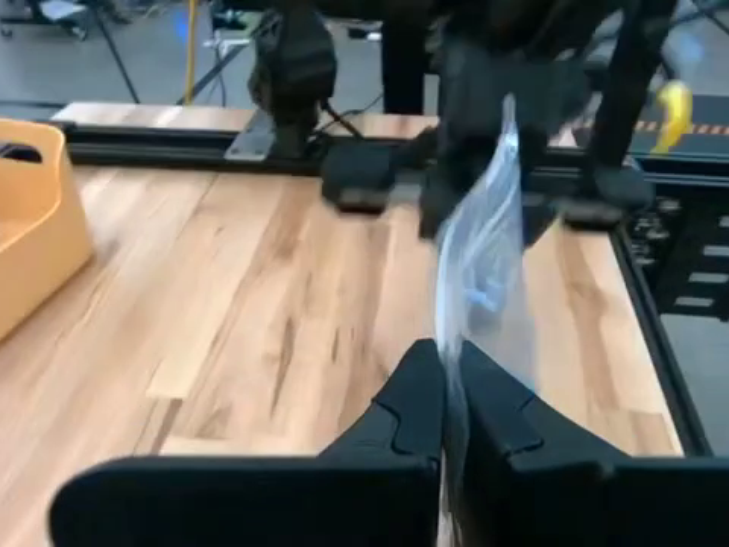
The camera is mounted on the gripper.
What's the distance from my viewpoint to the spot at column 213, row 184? The camera is 0.606 meters from the spot at column 213, row 184.
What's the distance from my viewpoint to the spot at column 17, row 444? The camera is 0.358 meters from the spot at column 17, row 444.
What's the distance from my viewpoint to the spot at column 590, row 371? The camera is 0.382 meters from the spot at column 590, row 371.
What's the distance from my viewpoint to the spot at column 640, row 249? The camera is 0.604 meters from the spot at column 640, row 249.
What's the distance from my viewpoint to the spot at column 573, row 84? The camera is 0.230 meters from the spot at column 573, row 84.
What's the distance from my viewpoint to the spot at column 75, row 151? The camera is 0.645 meters from the spot at column 75, row 151.
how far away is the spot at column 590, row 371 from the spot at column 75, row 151 That's roughly 0.651 meters.
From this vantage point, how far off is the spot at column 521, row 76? Depth: 0.237 meters.
